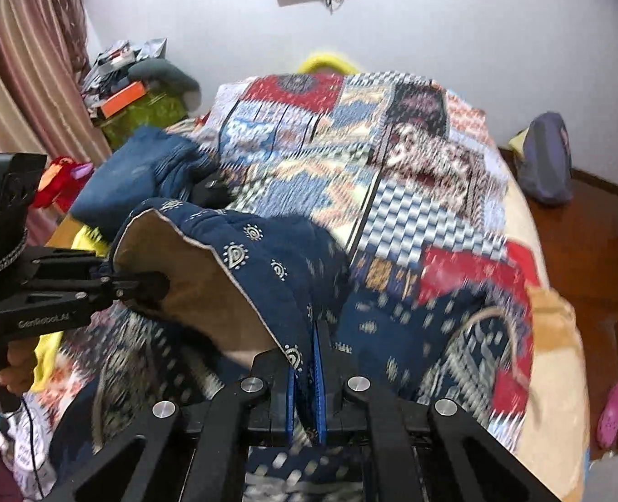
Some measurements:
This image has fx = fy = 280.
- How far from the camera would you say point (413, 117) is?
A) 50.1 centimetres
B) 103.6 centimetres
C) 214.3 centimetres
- A) 50.1 centimetres
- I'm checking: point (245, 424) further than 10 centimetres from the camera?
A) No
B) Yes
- A) No
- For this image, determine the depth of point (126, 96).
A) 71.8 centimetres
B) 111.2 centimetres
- B) 111.2 centimetres
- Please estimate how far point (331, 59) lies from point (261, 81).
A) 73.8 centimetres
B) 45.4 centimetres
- A) 73.8 centimetres
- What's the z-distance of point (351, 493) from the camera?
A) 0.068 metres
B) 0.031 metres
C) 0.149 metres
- C) 0.149 metres
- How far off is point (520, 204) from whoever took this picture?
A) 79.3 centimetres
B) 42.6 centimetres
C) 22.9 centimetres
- B) 42.6 centimetres
